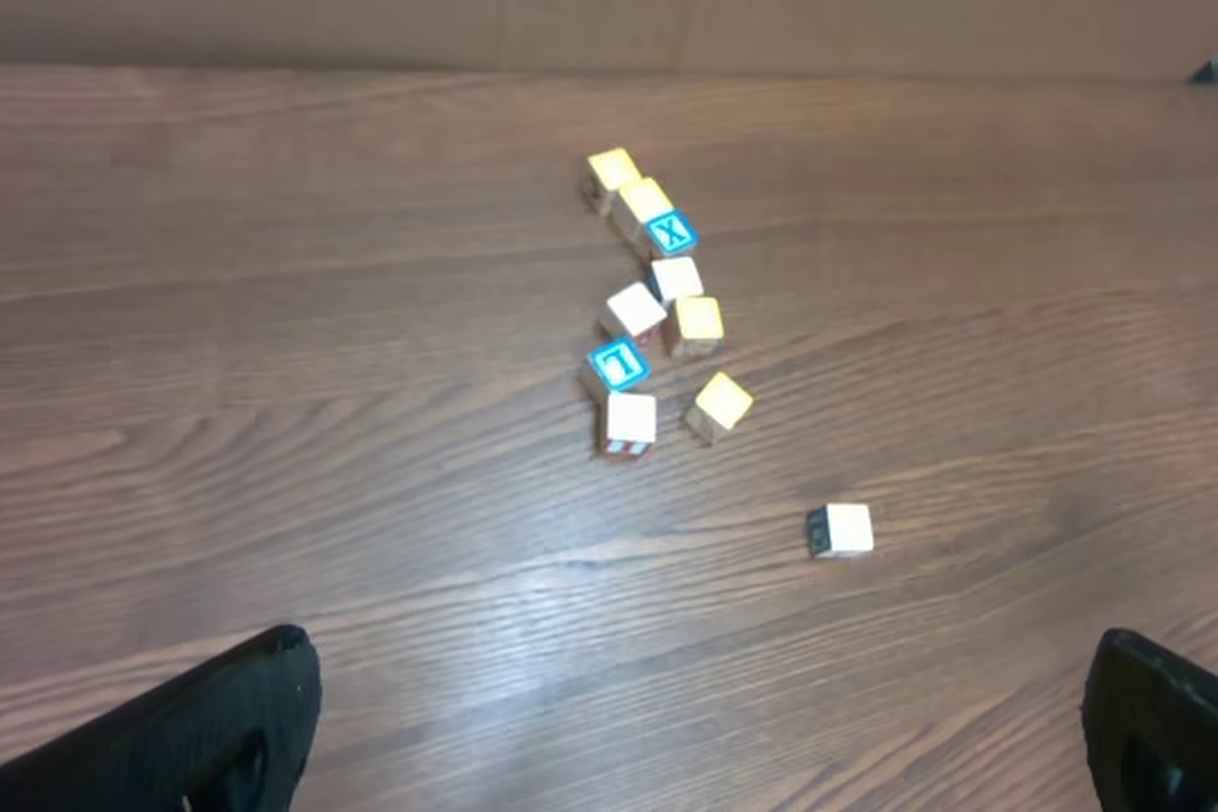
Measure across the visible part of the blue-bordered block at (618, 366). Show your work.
Real size ≈ 4.1 cm
Opposite edges: (584, 383), (641, 355)
Size in the image = √((641 − 584)² + (383 − 355)²) = 64 px
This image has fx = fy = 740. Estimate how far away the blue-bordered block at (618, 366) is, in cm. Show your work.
Distance = focal length × real size ÷ size in the image = 740 × 4.1 ÷ 64 = 47.4 cm
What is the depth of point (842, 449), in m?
0.53
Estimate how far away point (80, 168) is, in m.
0.44
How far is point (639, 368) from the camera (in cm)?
47.1
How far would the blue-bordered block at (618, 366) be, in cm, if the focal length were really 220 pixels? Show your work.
Distance = focal length × real size ÷ size in the image = 220 × 4.1 ÷ 64 = 14.1 cm
